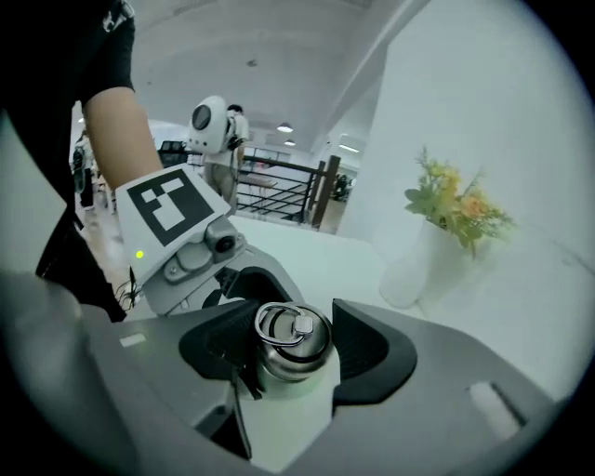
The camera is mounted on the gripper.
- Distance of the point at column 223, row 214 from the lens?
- 10.1 cm
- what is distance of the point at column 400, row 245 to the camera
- 41.2 cm
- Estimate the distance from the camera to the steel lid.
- 7.2 cm
